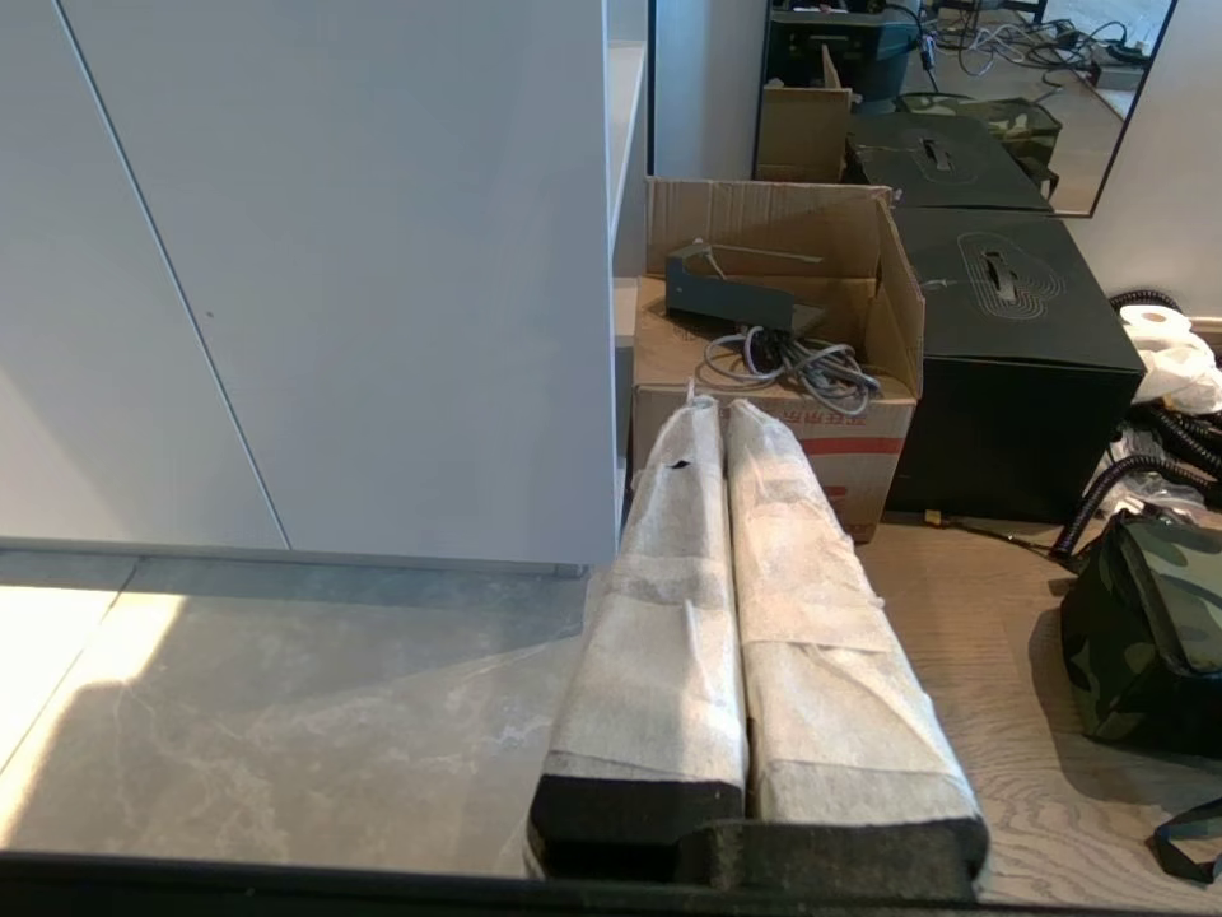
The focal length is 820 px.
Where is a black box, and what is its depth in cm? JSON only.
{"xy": [1003, 358], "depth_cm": 90.2}
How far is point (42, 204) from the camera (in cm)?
59.8
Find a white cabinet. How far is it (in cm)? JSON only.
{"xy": [335, 255], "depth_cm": 61.5}
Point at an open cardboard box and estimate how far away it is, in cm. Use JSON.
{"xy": [868, 432], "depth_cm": 90.5}
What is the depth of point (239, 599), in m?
0.954
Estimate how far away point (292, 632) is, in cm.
92.1
